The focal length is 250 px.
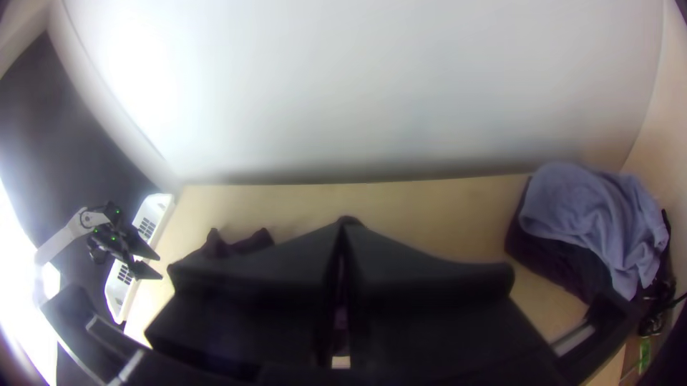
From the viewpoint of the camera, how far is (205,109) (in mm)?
635

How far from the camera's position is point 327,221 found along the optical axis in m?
0.485

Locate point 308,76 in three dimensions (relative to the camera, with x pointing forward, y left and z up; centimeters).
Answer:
(48.1, 7.4, 17.9)

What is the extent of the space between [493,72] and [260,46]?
46.0 cm

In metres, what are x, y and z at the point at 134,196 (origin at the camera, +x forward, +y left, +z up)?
(1.220, 1.435, -0.222)

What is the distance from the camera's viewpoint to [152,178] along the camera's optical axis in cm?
128.6

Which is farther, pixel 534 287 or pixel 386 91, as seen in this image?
pixel 386 91

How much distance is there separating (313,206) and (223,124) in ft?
1.261

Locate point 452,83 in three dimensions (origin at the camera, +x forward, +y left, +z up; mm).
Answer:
(410, -202, 150)

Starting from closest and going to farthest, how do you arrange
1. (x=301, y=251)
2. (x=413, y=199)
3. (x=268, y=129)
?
1. (x=301, y=251)
2. (x=413, y=199)
3. (x=268, y=129)

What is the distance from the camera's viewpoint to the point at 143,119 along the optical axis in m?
0.785

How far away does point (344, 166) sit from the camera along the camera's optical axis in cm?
66.0

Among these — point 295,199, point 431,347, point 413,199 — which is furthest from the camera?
point 295,199

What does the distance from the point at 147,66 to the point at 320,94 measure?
0.602 meters

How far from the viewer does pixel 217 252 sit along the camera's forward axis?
43.1 cm

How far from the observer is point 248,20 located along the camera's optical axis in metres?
0.401

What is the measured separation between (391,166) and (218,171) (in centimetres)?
67.5

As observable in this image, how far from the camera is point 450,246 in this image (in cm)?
36.4

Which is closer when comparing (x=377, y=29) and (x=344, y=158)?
(x=377, y=29)

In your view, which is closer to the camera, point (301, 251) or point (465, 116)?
point (301, 251)

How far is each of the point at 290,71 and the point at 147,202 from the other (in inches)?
39.30

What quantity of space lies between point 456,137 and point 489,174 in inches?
5.93

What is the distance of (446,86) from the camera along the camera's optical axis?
1.373 ft
